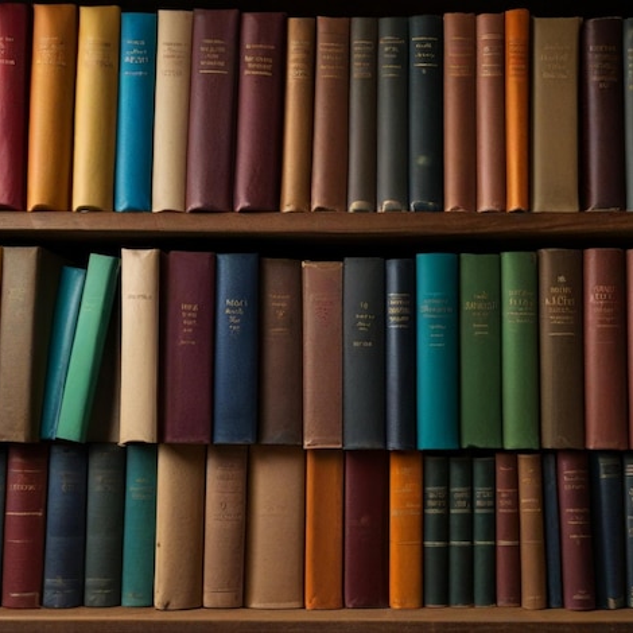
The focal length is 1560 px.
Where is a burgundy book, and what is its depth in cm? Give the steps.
Pixel: (213, 111)
Endpoints: (208, 210), (216, 11)
Apparent size = √((216 − 208)² + (210 − 11)²) = 199 px
Actual size ≈ 22.3 cm
Depth = focal length × actual size / apparent size = 1560 × 22.3 / 199 = 174.8 cm
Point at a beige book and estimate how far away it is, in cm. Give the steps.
Pixel: (96, 108)
Endpoints: (90, 210), (98, 8)
Apparent size = √((98 − 90)² + (210 − 8)²) = 202 px
Actual size ≈ 22.6 cm
Depth = focal length × actual size / apparent size = 1560 × 22.6 / 202 = 174.5 cm
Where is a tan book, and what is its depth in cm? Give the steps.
Pixel: (171, 109)
Endpoints: (166, 209), (174, 10)
Apparent size = √((174 − 166)² + (209 − 10)²) = 199 px
Actual size ≈ 22.4 cm
Depth = focal length × actual size / apparent size = 1560 × 22.4 / 199 = 175.6 cm
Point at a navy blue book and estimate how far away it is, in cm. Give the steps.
Pixel: (364, 353)
Endpoints: (364, 257), (364, 447)
Apparent size = 447 − 257 = 190 px
Actual size ≈ 21.2 cm
Depth = focal length × actual size / apparent size = 1560 × 21.2 / 190 = 174.1 cm
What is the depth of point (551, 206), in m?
1.734
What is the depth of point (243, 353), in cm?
173.6
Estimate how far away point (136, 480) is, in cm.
175.4
